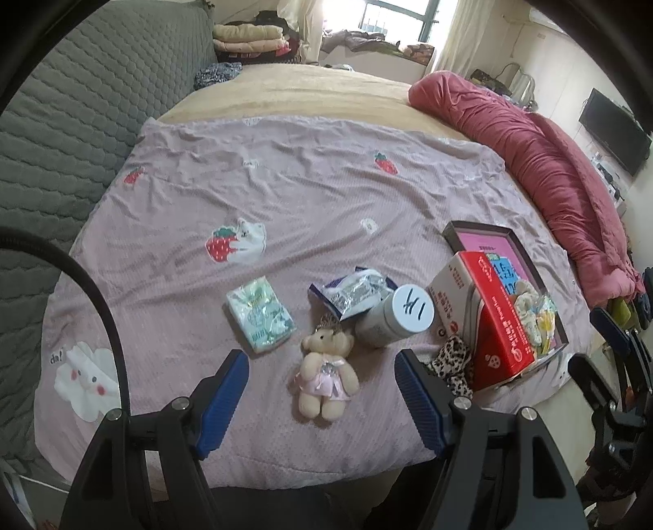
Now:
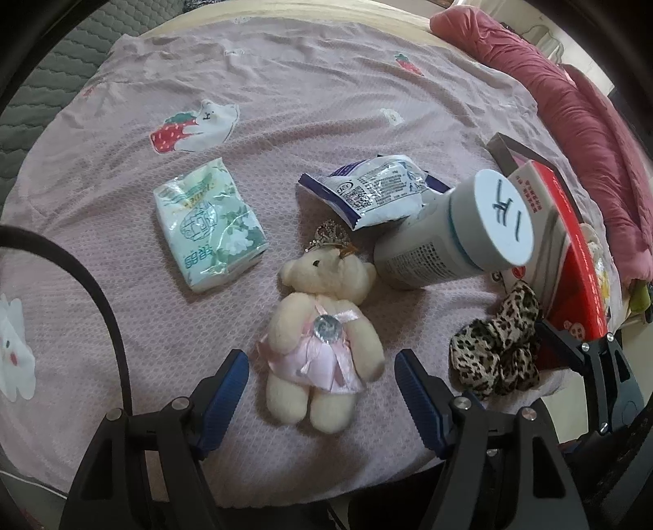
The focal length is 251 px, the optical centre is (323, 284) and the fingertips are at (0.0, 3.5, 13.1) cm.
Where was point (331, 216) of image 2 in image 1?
[328, 308]
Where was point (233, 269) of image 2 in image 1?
[277, 341]
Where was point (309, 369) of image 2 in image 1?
[320, 387]
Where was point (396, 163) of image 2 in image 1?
[364, 278]
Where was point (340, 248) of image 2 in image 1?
[333, 329]
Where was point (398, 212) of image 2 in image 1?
[364, 307]
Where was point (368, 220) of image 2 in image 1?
[347, 314]
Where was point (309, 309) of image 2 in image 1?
[319, 360]
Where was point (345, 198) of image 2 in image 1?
[335, 303]
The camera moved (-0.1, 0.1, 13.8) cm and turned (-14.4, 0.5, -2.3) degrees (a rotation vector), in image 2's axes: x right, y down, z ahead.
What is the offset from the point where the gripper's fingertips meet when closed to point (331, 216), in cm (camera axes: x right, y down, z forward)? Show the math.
In image 1: (328, 308)
Lens distortion: too large to triangulate
Depth ≈ 17.5 cm
Right of the camera ≈ 0.5 cm
Down from the camera ≈ -4.9 cm
From the fingertips = (right, down, depth) - fingertips = (0.5, -4.9, 17.5) - (0.0, 3.5, 13.1) = (0.5, -8.4, 4.4) cm
Would closing now pinch that exact spot? no
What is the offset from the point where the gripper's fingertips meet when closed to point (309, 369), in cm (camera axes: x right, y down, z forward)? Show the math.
In image 1: (320, 387)
Lens distortion: too large to triangulate
Depth ≈ 11.4 cm
Right of the camera ≈ -0.7 cm
Down from the camera ≈ 4.1 cm
From the fingertips = (right, down, depth) - fingertips = (-0.7, 4.1, 11.4) - (0.0, 3.5, 13.1) = (-0.7, 0.6, -1.7) cm
Would closing now pinch that exact spot? yes
